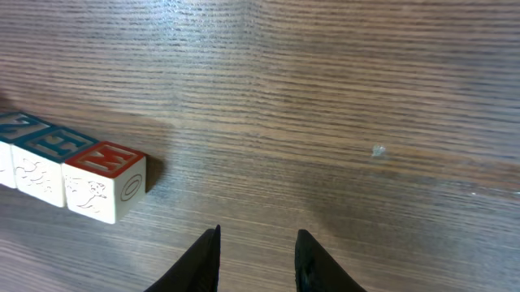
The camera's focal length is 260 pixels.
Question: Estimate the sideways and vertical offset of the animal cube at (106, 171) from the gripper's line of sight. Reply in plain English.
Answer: You'd go 0.077 m to the left and 0.003 m up.

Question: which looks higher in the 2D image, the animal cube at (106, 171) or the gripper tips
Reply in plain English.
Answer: In the 2D image, the animal cube at (106, 171) appears higher than the gripper tips.

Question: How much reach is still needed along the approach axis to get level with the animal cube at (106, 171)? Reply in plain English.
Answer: Approximately 0.043 m.

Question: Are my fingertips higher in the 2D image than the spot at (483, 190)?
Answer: No.

